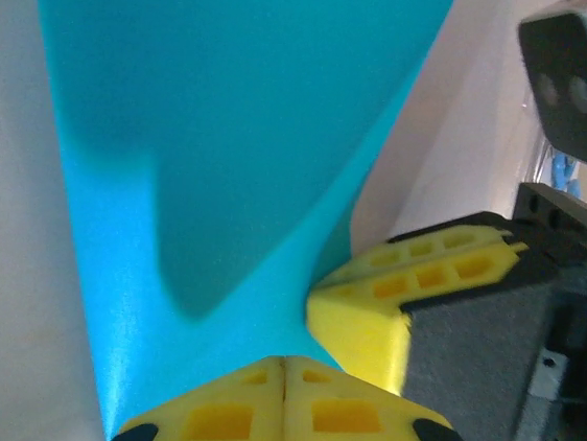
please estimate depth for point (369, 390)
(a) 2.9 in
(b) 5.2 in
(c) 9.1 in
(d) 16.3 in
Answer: a
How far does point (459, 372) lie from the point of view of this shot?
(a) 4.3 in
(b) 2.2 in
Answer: a
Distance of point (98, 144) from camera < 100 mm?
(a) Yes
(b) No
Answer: a
